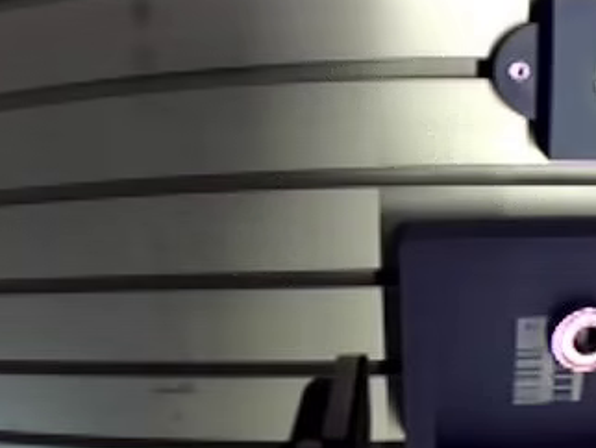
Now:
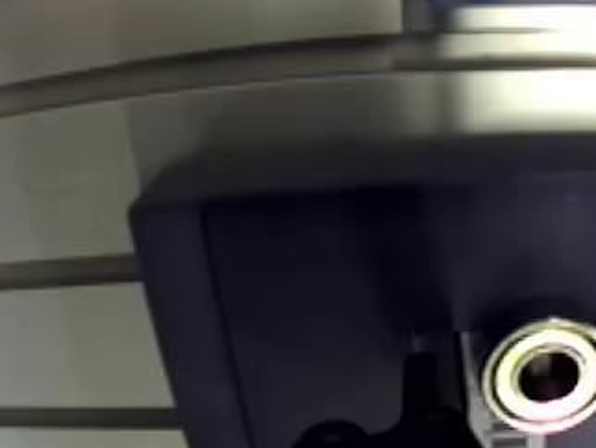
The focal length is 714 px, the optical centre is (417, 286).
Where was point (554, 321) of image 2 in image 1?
[590, 309]
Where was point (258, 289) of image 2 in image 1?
[441, 291]
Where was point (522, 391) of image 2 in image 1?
[574, 347]
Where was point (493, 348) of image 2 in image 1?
[558, 324]
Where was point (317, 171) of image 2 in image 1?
[488, 231]
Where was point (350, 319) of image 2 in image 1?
[487, 308]
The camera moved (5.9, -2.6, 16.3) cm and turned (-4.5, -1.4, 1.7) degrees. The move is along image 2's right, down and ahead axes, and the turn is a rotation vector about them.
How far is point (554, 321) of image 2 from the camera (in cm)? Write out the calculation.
Same point in image 1: (590, 309)
Lens distortion: small
Without the rotation = (590, 309) rotated by (4.5, 1.4, -1.7) degrees = (609, 247)
Disparity in y = 247 − 321 = -74 px
Pixels from centre = 247 − 286 = -39 px
Depth = (focal length × move down − pixels from centre × move ahead) / disparity = (714 × (-2.6) − (-39) × 16.3) / (-74) = (-1856.4 − (-635.7)) / (-74) = -1220.7 / (-74) = 16.5 cm
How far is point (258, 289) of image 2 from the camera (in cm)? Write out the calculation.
Same point in image 1: (441, 291)
Lens distortion: small
Without the rotation = (441, 291) rotated by (4.5, 1.4, -1.7) degrees = (458, 234)
Disparity in x = 458 − 258 = 200 px
Pixels from centre = 458 − 417 = 41 px
Depth = (focal length × move right − pixels from centre × move ahead) / disparity = (714 × 5.9 − 41 × 16.3) / 200 = (4212.6 − 668.3) / 200 = 3544.3 / 200 = 17.7 cm
